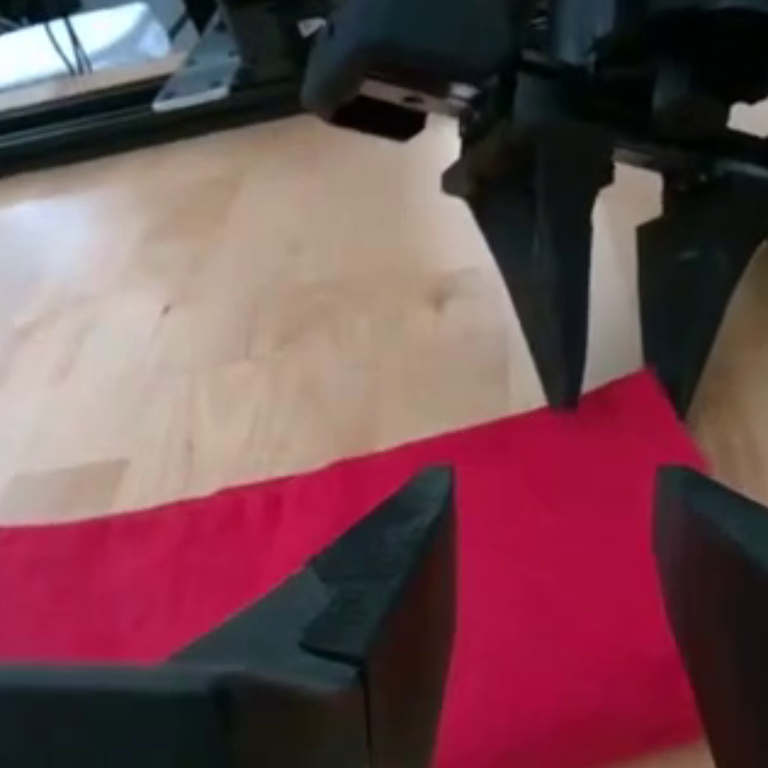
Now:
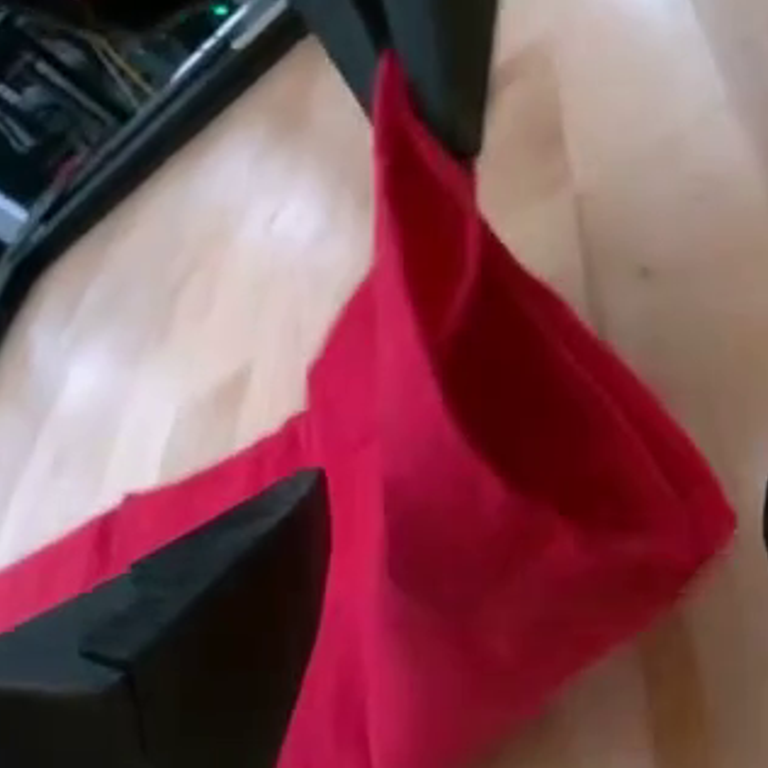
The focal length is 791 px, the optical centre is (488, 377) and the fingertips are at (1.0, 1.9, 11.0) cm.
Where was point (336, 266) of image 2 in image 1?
[251, 396]
